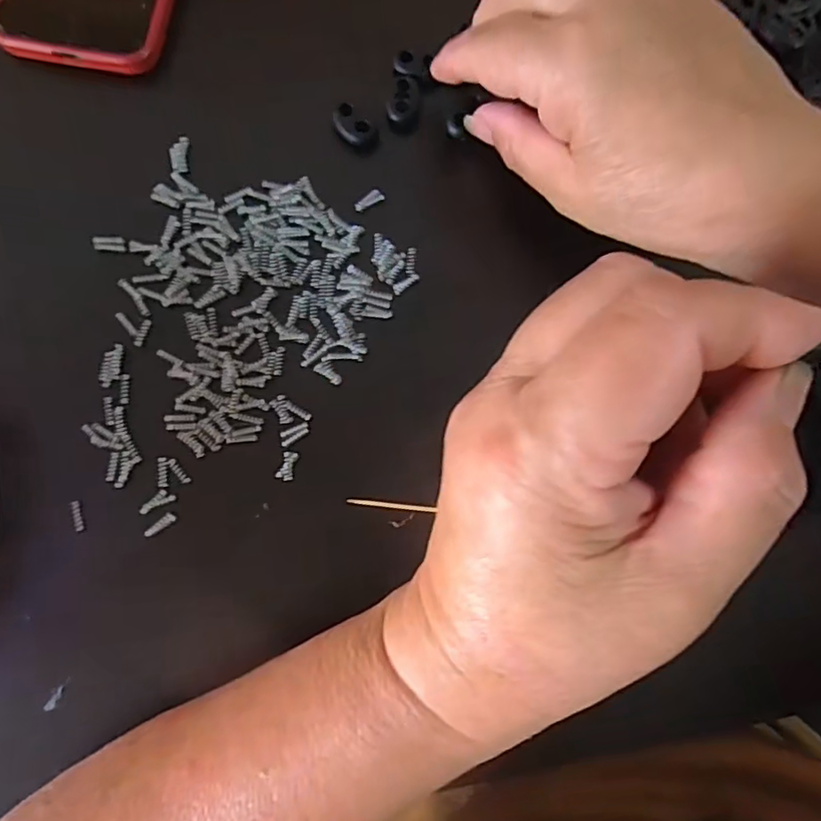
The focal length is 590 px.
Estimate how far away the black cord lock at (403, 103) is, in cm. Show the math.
Endpoints: (413, 78), (396, 129)
Real span ≈ 2.3 cm
Span in pixels = √((413 - 396)² + (129 - 78)²) = 54 px
Depth = focal length · real span / span in pixels = 590 · 2.3 / 54 = 25.1 cm
